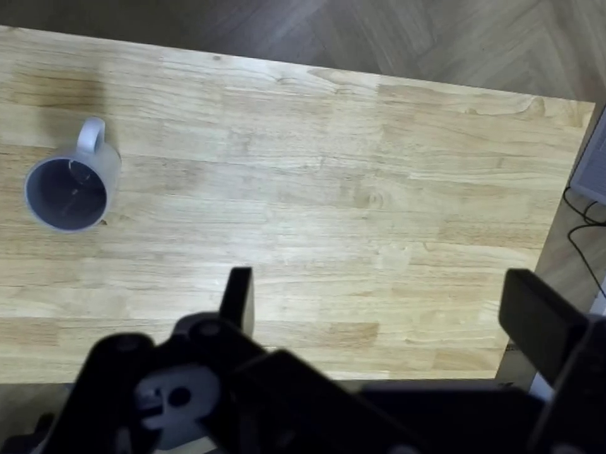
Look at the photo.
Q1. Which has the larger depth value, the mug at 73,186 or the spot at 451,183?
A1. spot at 451,183

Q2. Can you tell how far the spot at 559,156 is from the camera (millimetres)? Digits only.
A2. 722

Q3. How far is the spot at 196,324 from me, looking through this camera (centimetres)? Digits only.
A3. 11.6

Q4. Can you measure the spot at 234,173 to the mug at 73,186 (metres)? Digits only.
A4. 0.206

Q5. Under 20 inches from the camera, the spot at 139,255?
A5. No.

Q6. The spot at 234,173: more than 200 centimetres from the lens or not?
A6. No.

